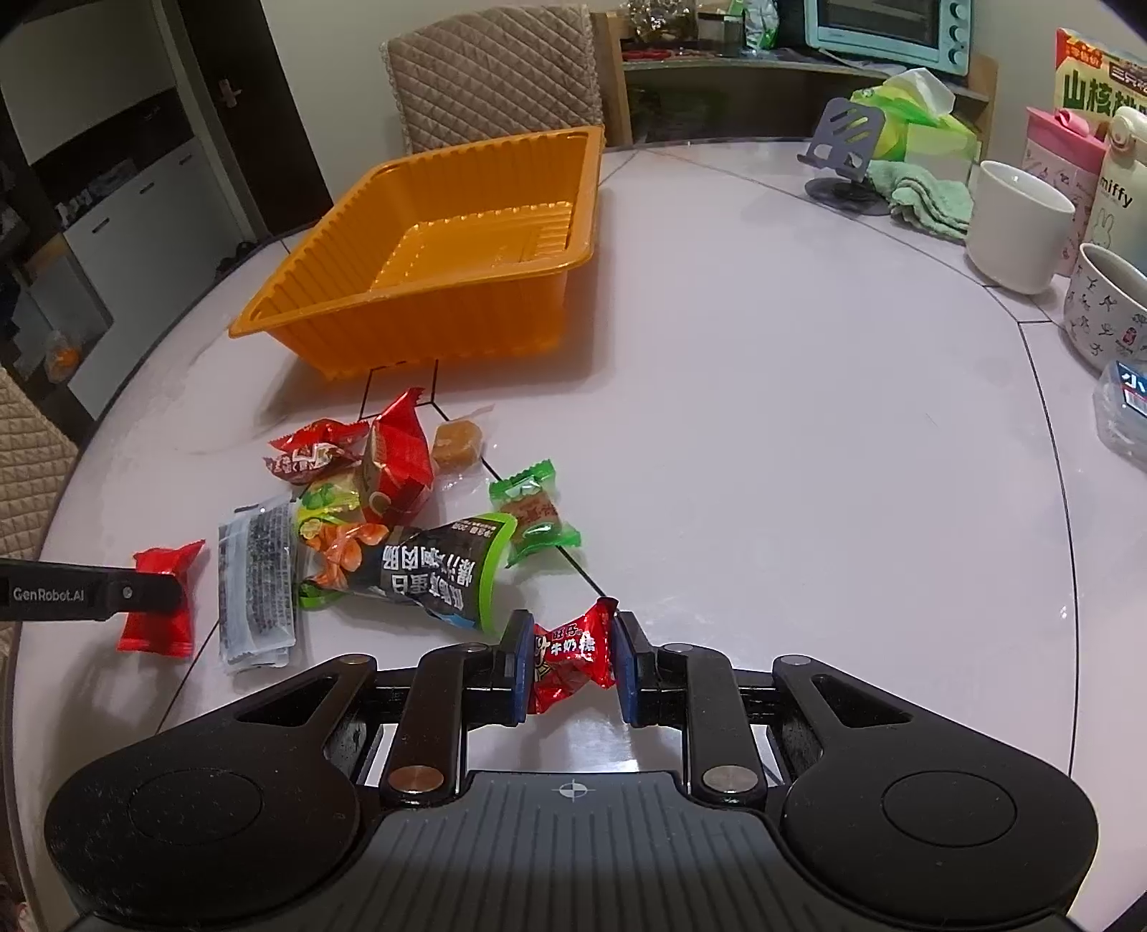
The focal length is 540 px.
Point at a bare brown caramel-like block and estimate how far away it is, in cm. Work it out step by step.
Pixel: (457, 441)
Edge pixels: (456, 419), (458, 472)
Size in the image = √((458 − 456)² + (472 − 419)²) = 53 px
Physical size ≈ 2.5 cm
Distance = focal length × physical size ÷ size in the image = 540 × 2.5 ÷ 53 = 25.5 cm
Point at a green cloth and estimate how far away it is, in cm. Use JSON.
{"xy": [929, 201], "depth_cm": 32.3}
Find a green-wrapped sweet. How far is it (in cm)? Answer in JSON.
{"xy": [535, 513], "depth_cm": 20.8}
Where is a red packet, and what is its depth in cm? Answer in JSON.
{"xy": [160, 634], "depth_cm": 19.8}
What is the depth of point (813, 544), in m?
0.201
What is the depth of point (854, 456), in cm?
22.3
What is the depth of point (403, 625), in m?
0.207
